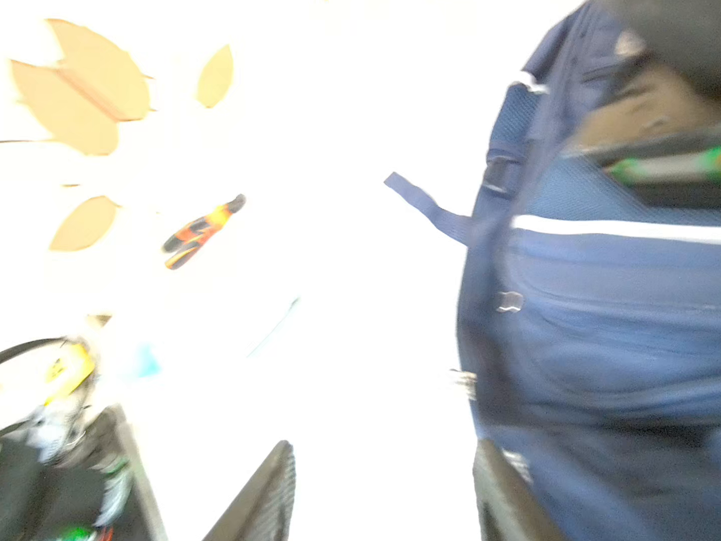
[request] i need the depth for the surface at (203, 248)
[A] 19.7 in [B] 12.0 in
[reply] [A]
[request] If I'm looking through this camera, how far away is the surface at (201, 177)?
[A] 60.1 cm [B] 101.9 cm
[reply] [A]
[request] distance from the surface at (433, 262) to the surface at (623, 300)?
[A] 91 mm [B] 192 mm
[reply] [B]
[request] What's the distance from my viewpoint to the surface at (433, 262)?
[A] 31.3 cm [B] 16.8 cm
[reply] [A]
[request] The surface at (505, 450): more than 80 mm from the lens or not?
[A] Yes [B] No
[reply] [A]
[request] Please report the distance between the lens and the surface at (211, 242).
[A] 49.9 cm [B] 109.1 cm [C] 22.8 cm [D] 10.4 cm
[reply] [A]
